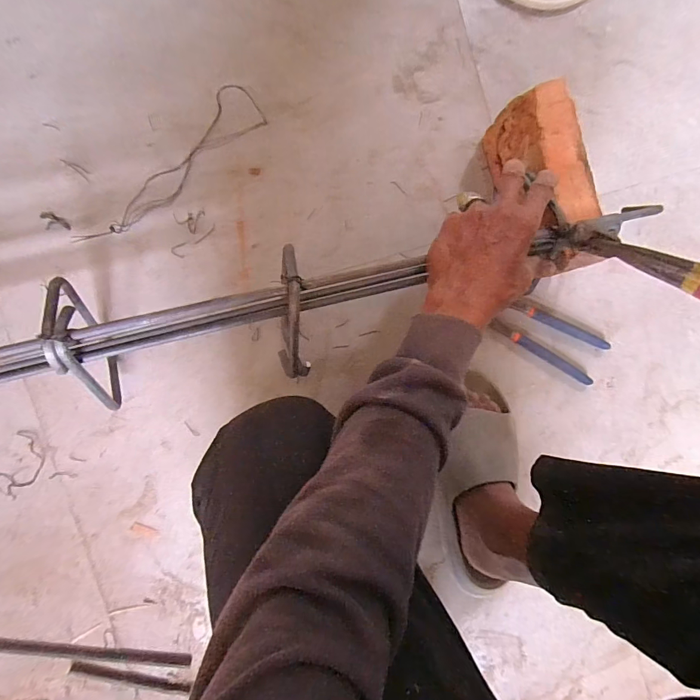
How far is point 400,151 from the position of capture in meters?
0.483

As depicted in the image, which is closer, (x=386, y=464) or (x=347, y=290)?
(x=386, y=464)

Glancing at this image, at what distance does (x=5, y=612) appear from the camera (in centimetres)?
43.6

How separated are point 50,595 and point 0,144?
49.3cm

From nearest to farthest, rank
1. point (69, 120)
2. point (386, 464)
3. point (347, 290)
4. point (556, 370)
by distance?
point (386, 464) → point (347, 290) → point (69, 120) → point (556, 370)

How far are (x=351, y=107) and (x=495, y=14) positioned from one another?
0.732 ft

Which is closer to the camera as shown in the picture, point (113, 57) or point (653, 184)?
point (113, 57)

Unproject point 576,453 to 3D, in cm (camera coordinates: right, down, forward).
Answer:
(30.2, 13.7, 53.2)

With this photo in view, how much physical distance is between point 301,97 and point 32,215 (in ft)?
1.049

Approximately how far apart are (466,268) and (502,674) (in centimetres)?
53.0

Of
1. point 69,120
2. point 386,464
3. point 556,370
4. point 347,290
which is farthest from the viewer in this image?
point 556,370

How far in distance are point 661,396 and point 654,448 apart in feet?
0.235

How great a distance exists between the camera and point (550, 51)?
50.3cm

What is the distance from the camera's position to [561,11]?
0.507 meters

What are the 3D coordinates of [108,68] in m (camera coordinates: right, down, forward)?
(-0.265, -0.309, 0.437)

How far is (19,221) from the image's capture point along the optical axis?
0.424 metres

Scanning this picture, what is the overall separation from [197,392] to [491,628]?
475 millimetres

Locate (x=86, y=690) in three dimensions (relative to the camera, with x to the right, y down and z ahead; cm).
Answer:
(-29.6, 38.3, 44.8)

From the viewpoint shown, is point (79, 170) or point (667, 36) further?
point (667, 36)

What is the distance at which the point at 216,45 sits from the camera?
0.451 m

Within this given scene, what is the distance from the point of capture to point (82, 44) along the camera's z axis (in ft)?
1.432

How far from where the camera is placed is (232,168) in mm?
458

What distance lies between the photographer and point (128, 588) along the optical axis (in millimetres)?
455
